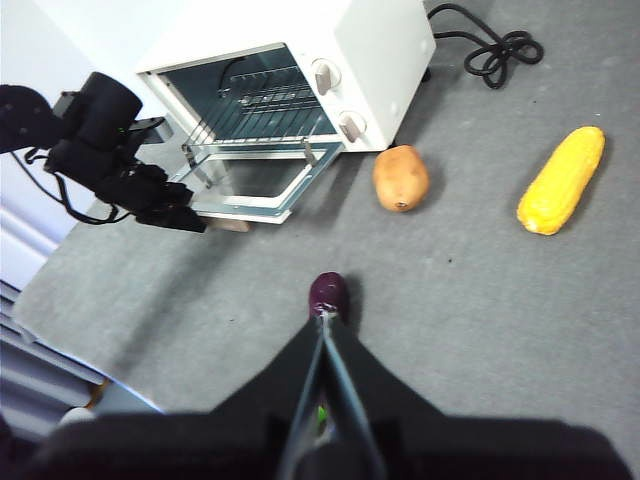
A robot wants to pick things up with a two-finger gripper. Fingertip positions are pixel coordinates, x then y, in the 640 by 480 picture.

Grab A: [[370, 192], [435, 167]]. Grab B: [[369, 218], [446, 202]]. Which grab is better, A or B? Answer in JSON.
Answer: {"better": "A", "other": "slips"}

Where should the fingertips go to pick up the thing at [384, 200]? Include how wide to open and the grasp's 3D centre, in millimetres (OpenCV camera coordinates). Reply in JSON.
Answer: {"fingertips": [[371, 200], [436, 168]], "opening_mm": 84, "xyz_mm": [89, -64, 533]}

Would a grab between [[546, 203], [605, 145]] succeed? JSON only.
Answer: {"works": false, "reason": "finger_hits_object"}

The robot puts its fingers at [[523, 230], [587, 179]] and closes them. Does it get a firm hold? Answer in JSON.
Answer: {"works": false, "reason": "finger_hits_object"}

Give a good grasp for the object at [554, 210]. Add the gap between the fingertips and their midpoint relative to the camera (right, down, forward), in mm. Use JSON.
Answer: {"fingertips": [[525, 181], [606, 202]], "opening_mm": 79, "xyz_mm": [235, -47, 451]}

